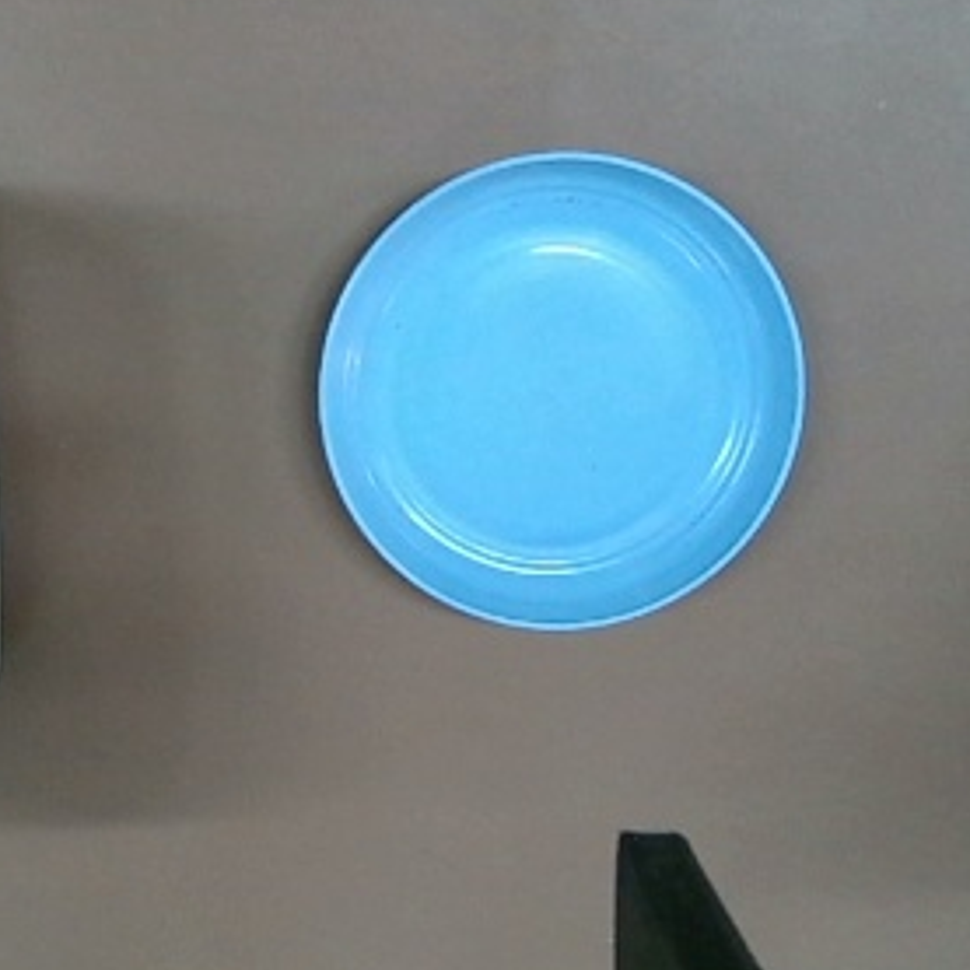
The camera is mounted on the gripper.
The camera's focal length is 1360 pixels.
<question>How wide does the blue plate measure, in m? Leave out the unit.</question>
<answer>0.199</answer>
